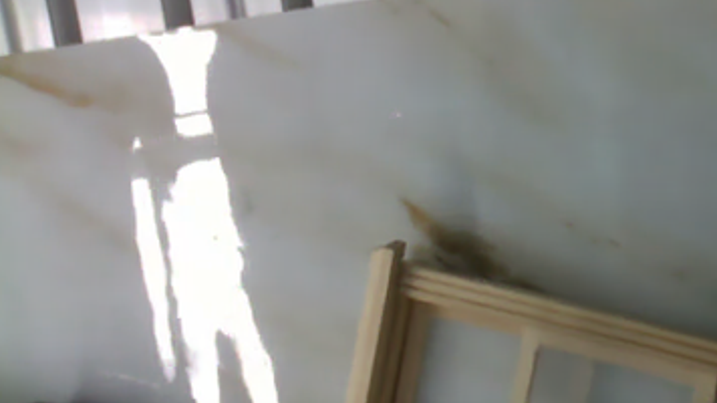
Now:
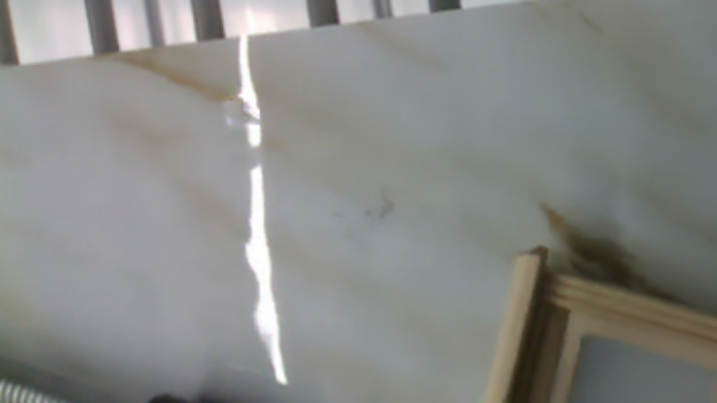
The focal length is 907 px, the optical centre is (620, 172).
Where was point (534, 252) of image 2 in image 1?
[390, 247]
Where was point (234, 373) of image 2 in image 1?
[106, 380]
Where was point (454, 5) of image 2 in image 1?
[306, 3]
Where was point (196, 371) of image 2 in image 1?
[68, 379]
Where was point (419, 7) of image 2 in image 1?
[273, 6]
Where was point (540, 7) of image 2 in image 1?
[392, 3]
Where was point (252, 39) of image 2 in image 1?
[110, 43]
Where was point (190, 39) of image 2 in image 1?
[48, 45]
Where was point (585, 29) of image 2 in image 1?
[437, 25]
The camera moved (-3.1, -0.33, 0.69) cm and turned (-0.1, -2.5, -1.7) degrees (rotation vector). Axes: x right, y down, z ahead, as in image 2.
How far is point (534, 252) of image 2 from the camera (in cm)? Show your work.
Same point in image 1: (390, 247)
Lens distortion: small
Without the rotation = (390, 247) rotated by (0.1, 2.5, 1.7) degrees = (430, 238)
Shift in x = 430 - 534 = -104 px
Pixels from centre = 430 - 620 = -190 px
Depth = (focal length · move right - pixels from centre · move ahead) / shift = (907 · (-3.1) - (-190) · 0.69) / (-104) = (-2811.7 - (-131.1)) / (-104) = -2680.6 / (-104) = 25.8 cm
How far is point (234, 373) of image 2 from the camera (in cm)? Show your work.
Same point in image 1: (106, 380)
Lens distortion: small
Without the rotation = (106, 380) rotated by (0.1, 2.5, 1.7) degrees = (152, 359)
Shift in x = 152 - 234 = -82 px
Pixels from centre = 152 - 620 = -468 px
Depth = (focal length · move right - pixels from centre · move ahead) / shift = (907 · (-3.1) - (-468) · 0.69) / (-82) = (-2811.7 - (-322.92)) / (-82) = -2488.78 / (-82) = 30.4 cm
